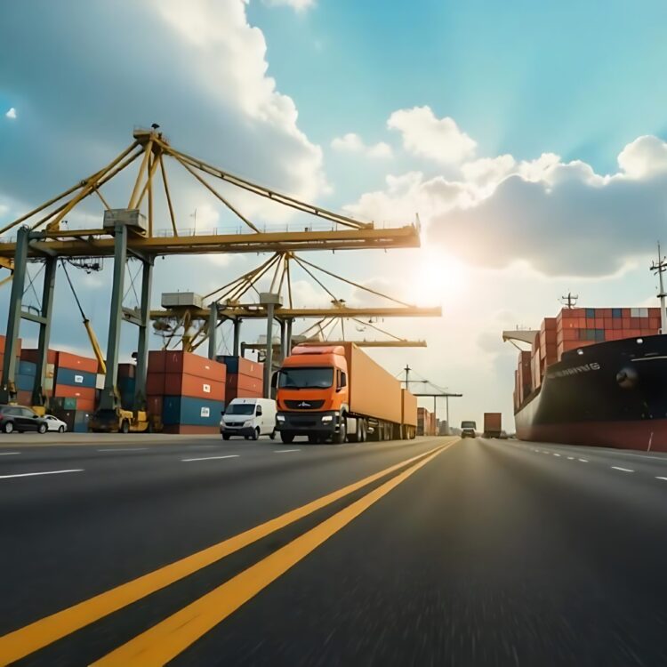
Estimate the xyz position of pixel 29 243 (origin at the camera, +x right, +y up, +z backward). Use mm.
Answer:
(-19668, 5846, -39031)

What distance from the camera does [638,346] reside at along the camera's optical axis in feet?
82.3

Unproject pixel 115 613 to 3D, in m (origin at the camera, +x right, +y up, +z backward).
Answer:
(-0.86, -1.10, -2.37)

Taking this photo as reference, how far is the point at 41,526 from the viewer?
423cm

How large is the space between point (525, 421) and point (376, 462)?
38.0 m

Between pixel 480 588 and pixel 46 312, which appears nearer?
pixel 480 588

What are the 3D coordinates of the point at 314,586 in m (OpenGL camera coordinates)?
(-0.09, -1.22, -2.89)

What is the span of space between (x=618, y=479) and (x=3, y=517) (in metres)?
8.27

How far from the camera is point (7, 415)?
2708 centimetres

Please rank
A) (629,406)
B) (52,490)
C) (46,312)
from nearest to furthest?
1. (52,490)
2. (629,406)
3. (46,312)

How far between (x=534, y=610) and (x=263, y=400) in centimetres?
3074

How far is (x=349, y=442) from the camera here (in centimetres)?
2814

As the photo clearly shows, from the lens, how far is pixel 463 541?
4.20 meters

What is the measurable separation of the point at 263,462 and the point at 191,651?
9650mm

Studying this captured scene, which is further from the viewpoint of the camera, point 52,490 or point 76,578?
point 52,490

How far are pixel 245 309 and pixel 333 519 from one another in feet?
175

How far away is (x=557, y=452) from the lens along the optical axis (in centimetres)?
1977

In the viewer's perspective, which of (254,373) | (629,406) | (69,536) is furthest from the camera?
(254,373)

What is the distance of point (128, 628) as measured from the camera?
2.19 m

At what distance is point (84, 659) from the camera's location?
1.89 m

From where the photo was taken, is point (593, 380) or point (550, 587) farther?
point (593, 380)

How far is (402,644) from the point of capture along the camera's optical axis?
2.14 metres

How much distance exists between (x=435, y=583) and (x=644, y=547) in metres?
1.84
